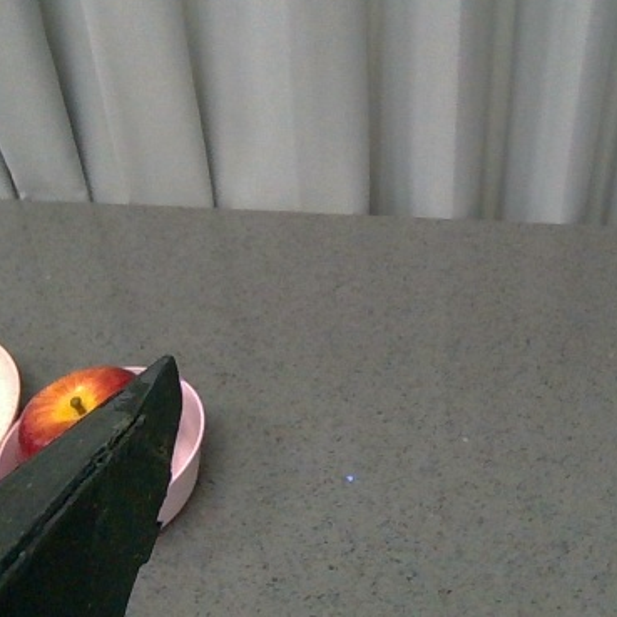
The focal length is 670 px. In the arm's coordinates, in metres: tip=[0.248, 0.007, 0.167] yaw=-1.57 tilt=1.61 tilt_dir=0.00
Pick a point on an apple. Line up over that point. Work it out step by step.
Apple: pixel (64, 400)
Spot straight below the gripper: below the picture
Gap right in the picture ≈ -0.203 m
Gap up in the picture ≈ 0.217 m
Picture right, in the arm's axes = (cos(yaw), sin(yaw)) = (cos(-1.57), sin(-1.57)) = (0.001, -1.000)
Picture up, in the arm's axes = (-sin(yaw), cos(yaw)) = (1.000, 0.001)
Move = gap right × picture right + gap up × picture up = -0.203 × (0.001, -1.000) + 0.217 × (1.000, 0.001) = (0.217, 0.203) m
New position = tip + move = (0.248, 0.007) + (0.217, 0.203) = (0.465, 0.210) m
Length of the move = √(0.217² + 0.203²) = 0.297 m
Lined up before moving (within 0.02 m)? 0.297 ≥ 0.02, so no
